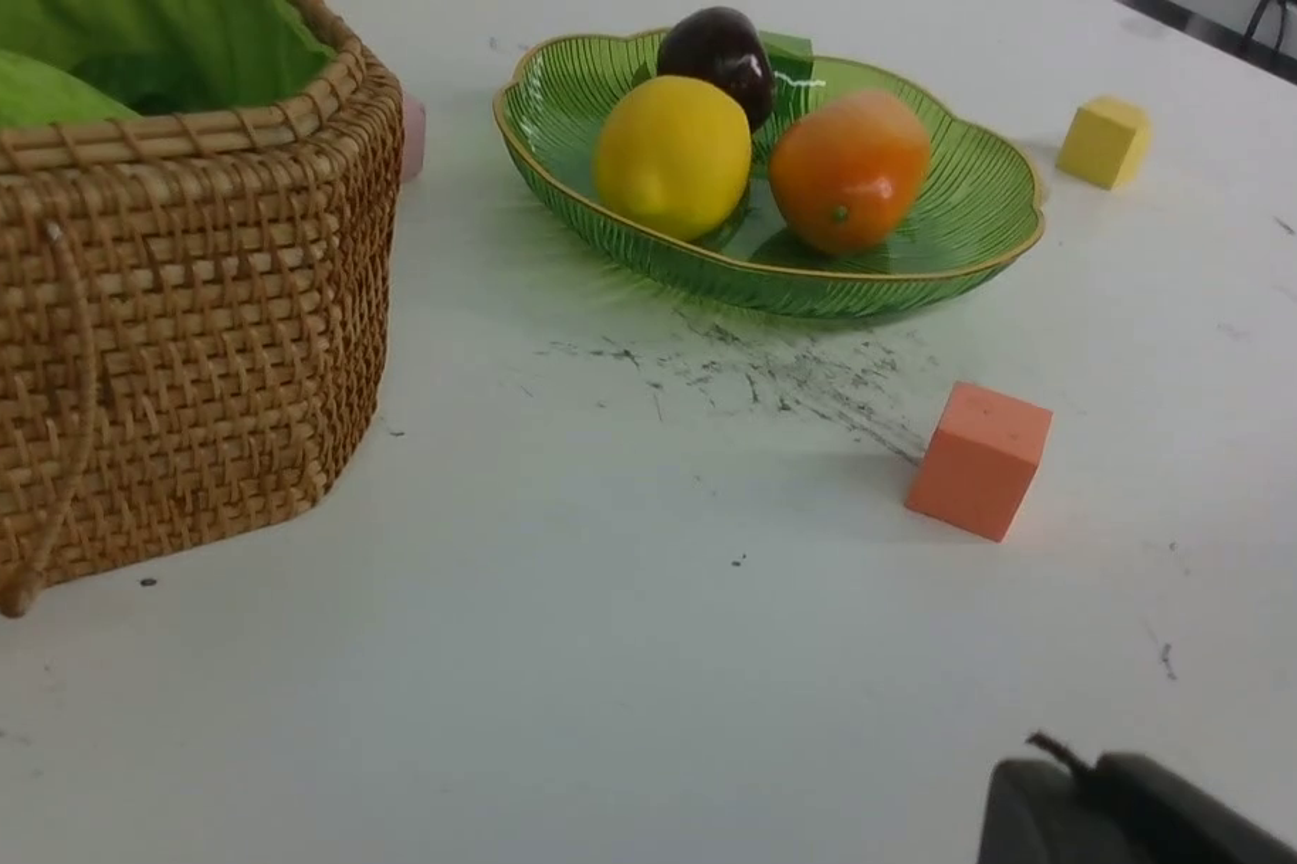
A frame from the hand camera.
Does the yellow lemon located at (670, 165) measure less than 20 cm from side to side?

yes

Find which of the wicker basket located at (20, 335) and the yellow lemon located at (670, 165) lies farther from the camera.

the yellow lemon

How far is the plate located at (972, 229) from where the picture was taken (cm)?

approximately 56.4 cm

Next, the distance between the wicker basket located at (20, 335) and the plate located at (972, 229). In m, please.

approximately 0.411 m

